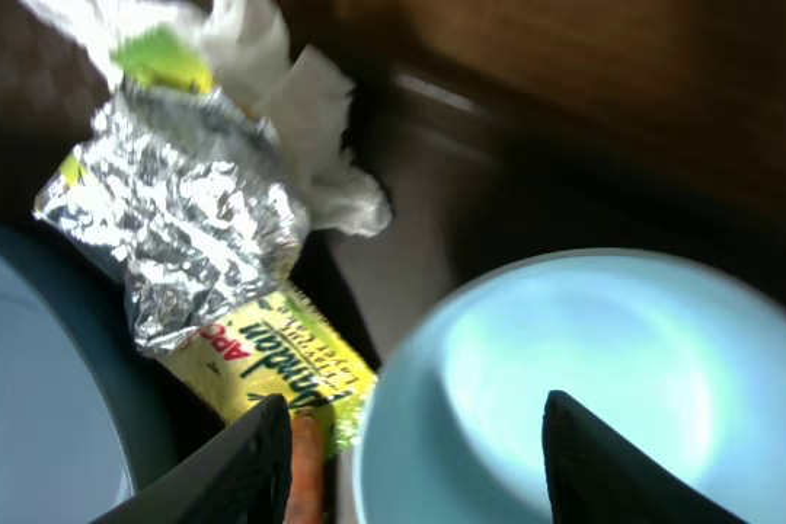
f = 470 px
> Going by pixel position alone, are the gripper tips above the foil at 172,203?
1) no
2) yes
1)
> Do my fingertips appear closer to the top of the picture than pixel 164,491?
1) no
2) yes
2)
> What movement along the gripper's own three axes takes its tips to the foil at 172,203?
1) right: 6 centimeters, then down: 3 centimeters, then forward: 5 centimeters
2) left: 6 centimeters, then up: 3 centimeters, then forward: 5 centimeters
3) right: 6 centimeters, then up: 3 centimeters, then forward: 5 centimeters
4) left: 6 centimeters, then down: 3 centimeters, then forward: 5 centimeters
2)
